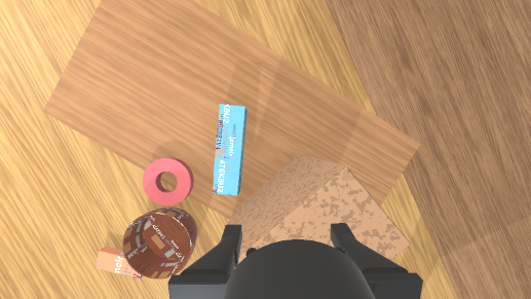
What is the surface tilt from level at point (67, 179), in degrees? 0
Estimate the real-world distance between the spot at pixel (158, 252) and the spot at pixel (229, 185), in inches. 6.5
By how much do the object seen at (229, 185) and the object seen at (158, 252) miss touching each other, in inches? 2.2
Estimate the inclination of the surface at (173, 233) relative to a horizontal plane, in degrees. 0
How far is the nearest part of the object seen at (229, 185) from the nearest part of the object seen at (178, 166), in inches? 1.5
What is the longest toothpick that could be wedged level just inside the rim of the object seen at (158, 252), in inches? 3.5
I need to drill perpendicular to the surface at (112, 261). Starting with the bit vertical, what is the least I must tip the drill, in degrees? 0
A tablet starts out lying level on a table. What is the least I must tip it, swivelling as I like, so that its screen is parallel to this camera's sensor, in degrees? 1
